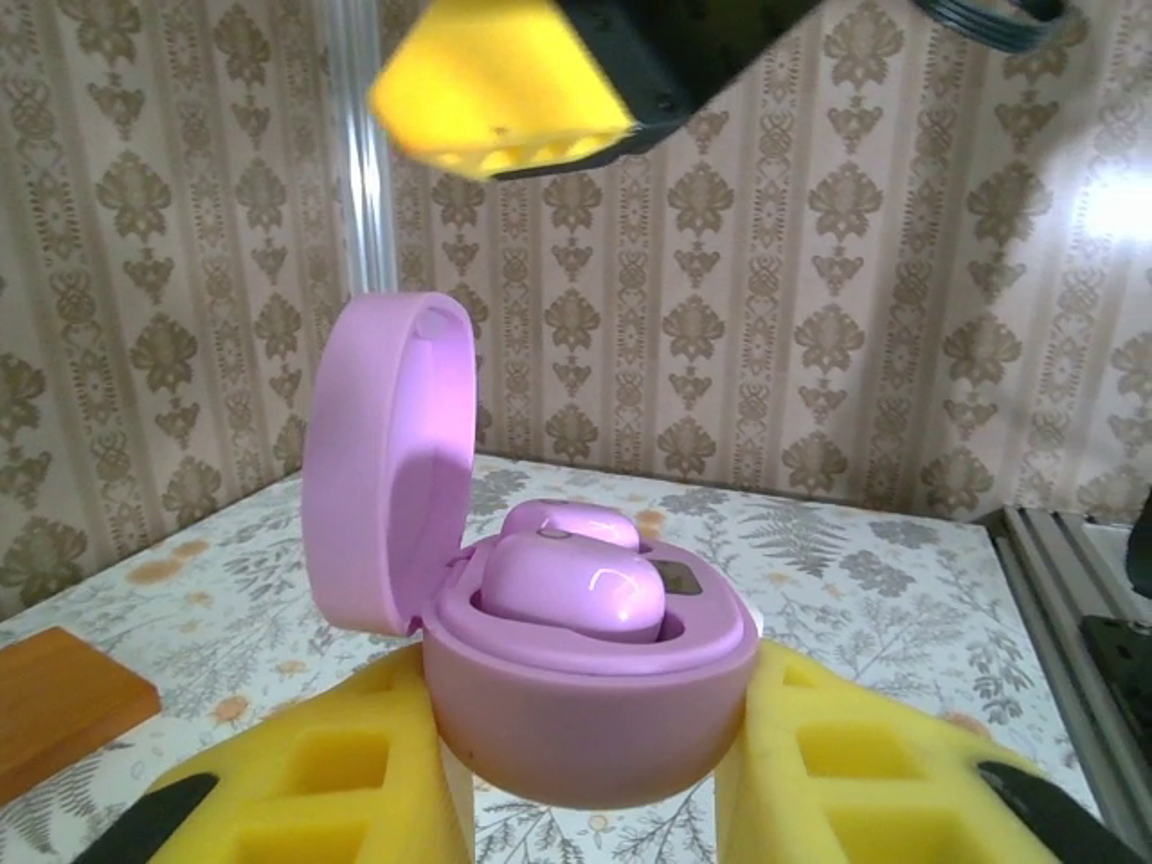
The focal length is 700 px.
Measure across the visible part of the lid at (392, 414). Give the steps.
Actual span ≈ 3.6 cm
Edge pixels: (371, 631), (405, 294)
Apparent span = sqrt((405 - 371)^2 + (631 - 294)^2) = 339 px
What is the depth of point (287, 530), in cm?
64.8
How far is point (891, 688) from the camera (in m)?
0.445
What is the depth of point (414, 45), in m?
0.151
